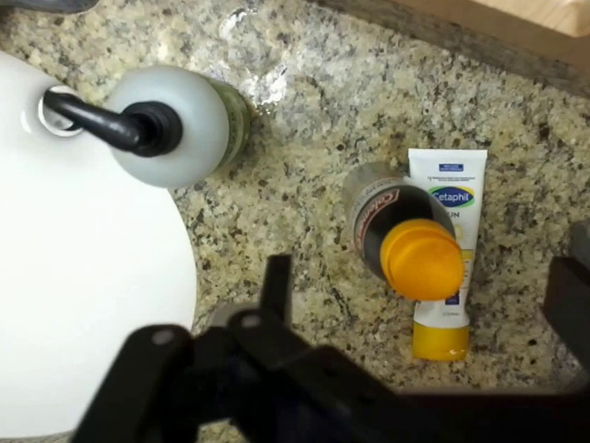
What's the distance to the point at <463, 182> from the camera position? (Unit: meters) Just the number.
0.38

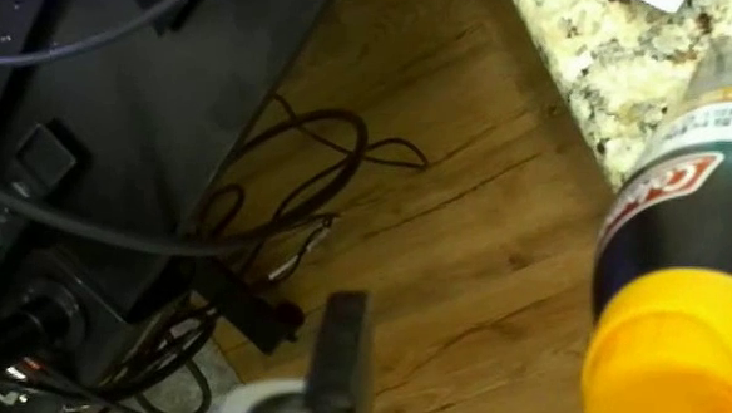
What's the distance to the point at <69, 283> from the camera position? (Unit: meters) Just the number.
0.63

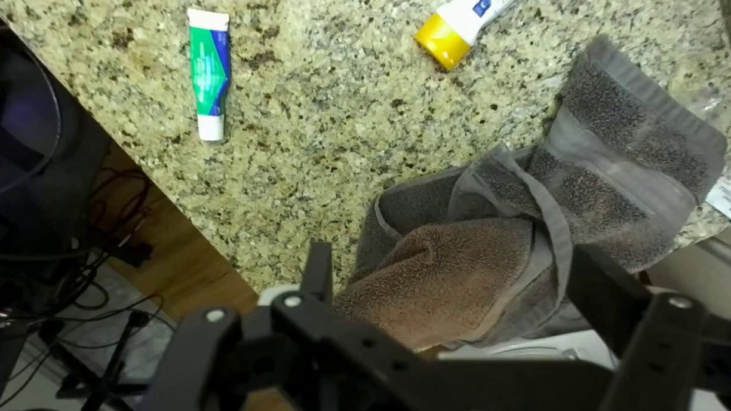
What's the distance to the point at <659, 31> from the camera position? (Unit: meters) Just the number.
0.38

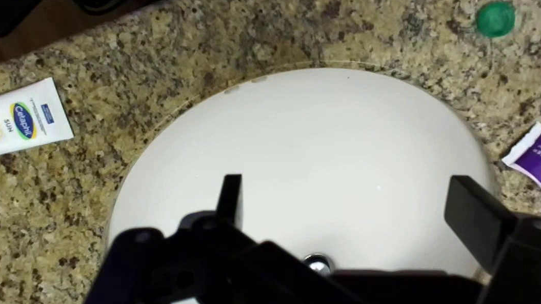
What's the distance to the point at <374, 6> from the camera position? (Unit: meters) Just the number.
0.35

